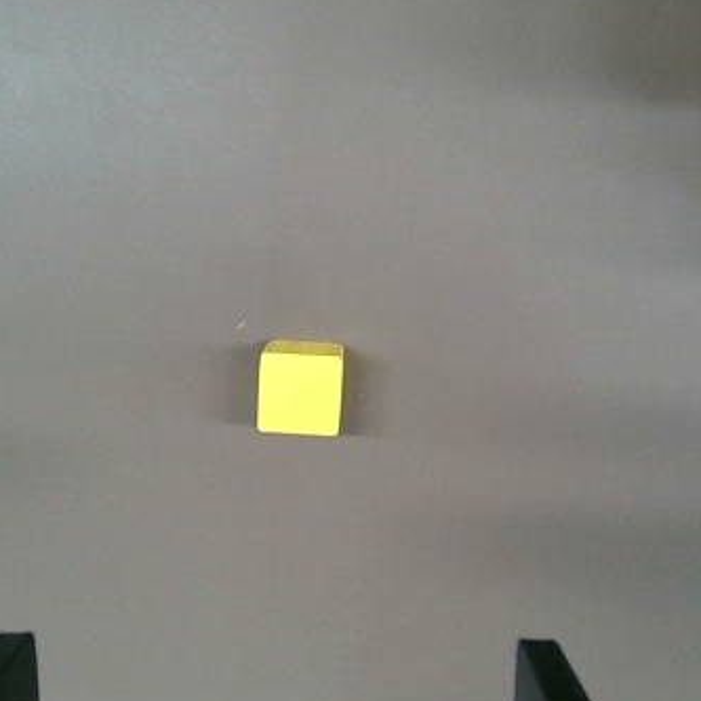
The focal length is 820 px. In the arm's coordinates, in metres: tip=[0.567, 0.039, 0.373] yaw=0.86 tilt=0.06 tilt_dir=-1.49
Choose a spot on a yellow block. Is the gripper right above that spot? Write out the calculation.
Yellow block: at (297, 371)
Where the gripper would land: (338, 376)
Error right in the image ≈ -0.024 m
Error up in the image ≈ 0.003 m
Image right, in the arm's axes = (cos(yaw), sin(yaw)) = (cos(0.86), sin(0.86)) = (0.652, 0.758)
Image up, in the arm's axes = (-sin(yaw), cos(yaw)) = (-0.758, 0.652)
Move = error right × image right + error up × image up = -0.024 × (0.652, 0.758) + 0.003 × (-0.758, 0.652) = (-0.018, -0.016) m
Target = tip + move = (0.567, 0.039) + (-0.018, -0.016) = (0.549, 0.023) m
Distance to move = √((-0.018)² + (-0.016)²) = 0.024 m
Lined up (within 0.02 m)? 0.024 ≥ 0.02, so no
